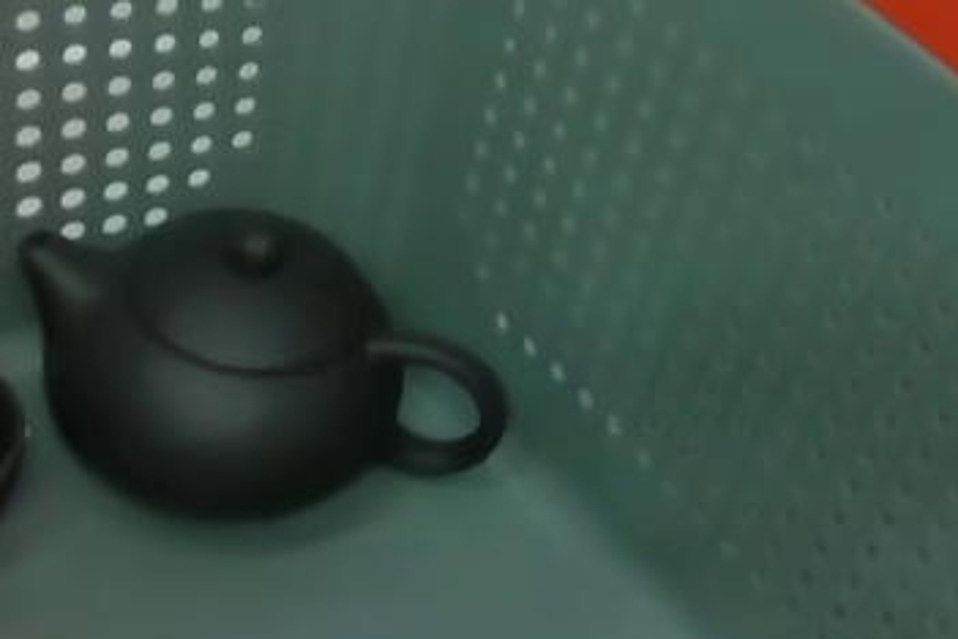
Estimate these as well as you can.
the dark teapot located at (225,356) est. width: 0.095 meters
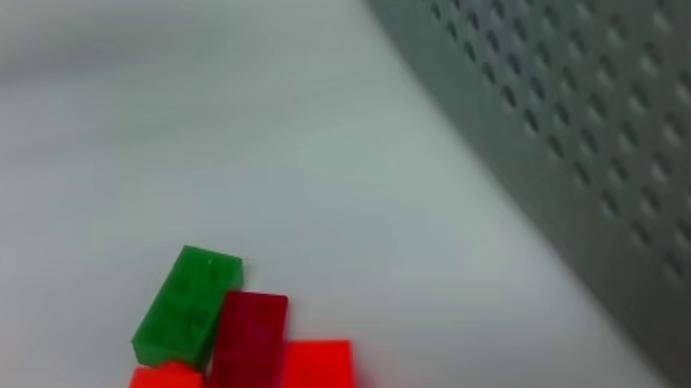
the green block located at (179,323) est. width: 0.017 meters
